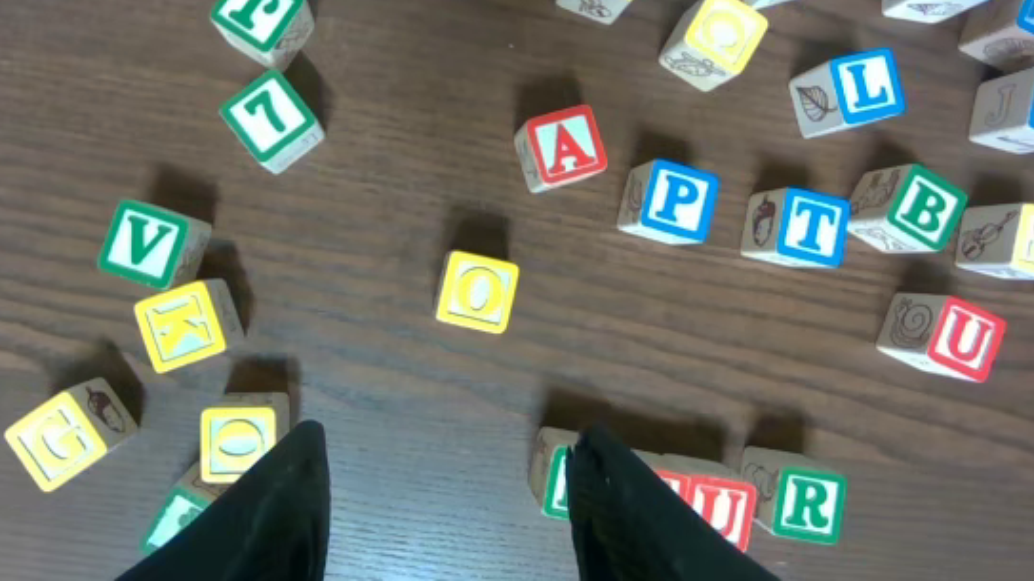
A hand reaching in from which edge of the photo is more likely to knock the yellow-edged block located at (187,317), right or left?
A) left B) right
A
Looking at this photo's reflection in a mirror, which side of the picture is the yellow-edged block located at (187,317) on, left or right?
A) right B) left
A
